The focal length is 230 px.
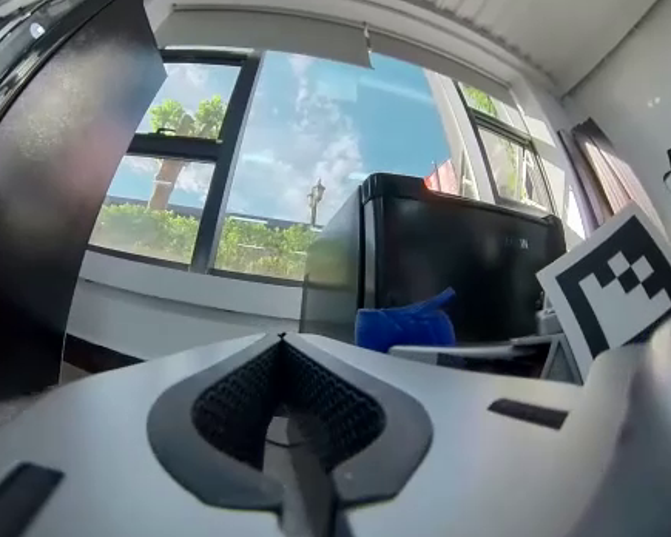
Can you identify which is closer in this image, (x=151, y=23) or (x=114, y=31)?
(x=114, y=31)

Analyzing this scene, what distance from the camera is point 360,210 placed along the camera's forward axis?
283mm

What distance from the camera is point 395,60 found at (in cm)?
153.6

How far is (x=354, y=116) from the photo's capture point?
1341 millimetres

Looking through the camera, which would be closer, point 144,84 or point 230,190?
point 144,84

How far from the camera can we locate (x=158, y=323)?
58.1cm

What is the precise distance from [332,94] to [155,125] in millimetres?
1181

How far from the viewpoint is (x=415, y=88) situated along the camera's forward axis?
1.61 m

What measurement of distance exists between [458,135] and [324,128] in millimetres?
1174

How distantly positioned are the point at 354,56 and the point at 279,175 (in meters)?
1.15

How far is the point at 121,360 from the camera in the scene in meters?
0.52

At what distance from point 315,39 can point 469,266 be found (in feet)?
6.38

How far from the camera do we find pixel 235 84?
3.385 feet

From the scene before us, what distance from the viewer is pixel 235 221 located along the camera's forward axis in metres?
1.01

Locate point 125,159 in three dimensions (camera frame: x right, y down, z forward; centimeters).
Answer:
(-114.2, -56.6, 85.3)

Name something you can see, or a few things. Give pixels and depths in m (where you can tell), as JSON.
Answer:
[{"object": "fridge", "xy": [451, 255], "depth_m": 0.262}, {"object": "tall dark cabinet", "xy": [20, 184]}, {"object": "cloth", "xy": [404, 323], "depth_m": 0.197}]

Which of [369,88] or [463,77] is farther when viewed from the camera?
[463,77]

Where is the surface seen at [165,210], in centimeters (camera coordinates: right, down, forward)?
(-81.9, -25.8, 91.1)
